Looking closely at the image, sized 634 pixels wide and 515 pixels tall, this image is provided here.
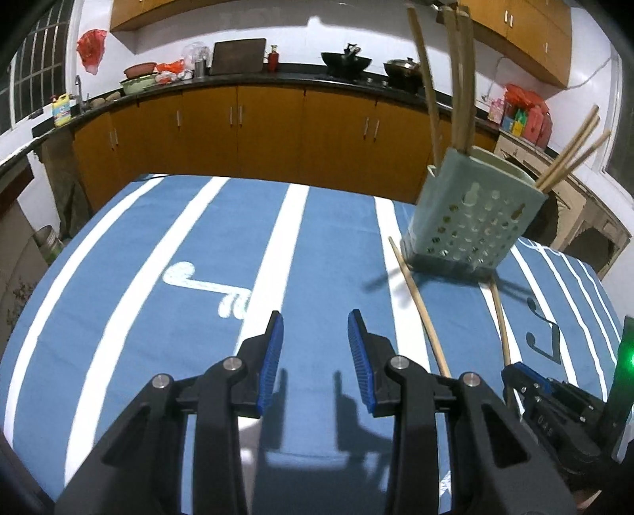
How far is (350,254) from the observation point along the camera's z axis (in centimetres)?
26.9

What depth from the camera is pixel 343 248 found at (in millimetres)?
275

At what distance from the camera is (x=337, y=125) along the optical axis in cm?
118.5

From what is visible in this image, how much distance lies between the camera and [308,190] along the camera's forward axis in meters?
0.360

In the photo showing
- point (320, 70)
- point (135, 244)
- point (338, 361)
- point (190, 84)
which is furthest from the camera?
point (320, 70)

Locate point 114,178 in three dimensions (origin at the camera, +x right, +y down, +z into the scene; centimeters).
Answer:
(-127.3, -50.3, 108.2)

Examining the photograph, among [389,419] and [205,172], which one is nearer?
[389,419]

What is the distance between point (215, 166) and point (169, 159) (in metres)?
0.377

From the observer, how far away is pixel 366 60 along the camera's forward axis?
1.053m

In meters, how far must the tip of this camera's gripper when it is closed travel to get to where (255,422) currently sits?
0.088

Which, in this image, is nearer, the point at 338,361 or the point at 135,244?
the point at 338,361

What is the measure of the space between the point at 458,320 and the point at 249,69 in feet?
6.360

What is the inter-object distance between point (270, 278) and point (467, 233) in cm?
20.7

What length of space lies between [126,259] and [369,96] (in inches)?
50.80

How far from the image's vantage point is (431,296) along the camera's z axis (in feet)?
0.779

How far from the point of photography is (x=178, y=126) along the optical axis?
3.905ft

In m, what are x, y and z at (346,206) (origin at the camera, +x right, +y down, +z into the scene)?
(0.044, -0.073, 0.339)

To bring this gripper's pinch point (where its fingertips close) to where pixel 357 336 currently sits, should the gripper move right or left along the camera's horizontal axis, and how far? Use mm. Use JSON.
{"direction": "right", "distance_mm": 18}

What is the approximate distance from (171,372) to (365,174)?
1.426 metres

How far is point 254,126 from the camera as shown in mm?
1211

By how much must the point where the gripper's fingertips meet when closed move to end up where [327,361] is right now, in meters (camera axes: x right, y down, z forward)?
(0.009, 0.045, 0.047)

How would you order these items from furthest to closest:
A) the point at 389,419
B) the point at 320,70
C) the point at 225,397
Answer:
the point at 320,70
the point at 389,419
the point at 225,397

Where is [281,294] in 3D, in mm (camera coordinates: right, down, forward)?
(-32, 33, 219)

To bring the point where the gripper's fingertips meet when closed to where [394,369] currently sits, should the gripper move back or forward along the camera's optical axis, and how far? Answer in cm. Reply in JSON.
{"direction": "back", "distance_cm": 5.6}

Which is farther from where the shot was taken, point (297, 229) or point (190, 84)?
point (190, 84)

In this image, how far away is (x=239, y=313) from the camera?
199 mm
